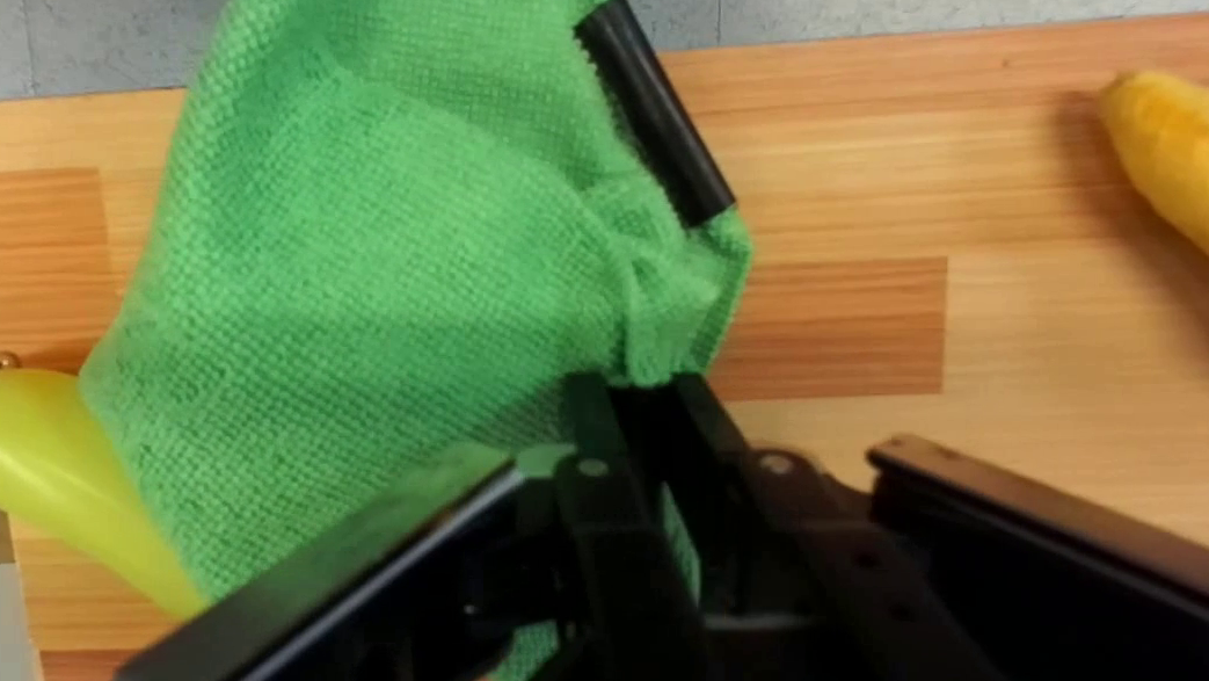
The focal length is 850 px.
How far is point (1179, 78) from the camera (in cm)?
16.8
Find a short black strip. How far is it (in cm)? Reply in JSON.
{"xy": [657, 110], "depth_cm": 16.7}
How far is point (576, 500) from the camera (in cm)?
11.2
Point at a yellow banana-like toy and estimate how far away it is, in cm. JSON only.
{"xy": [37, 441], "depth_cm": 18.7}
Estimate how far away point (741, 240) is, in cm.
17.0
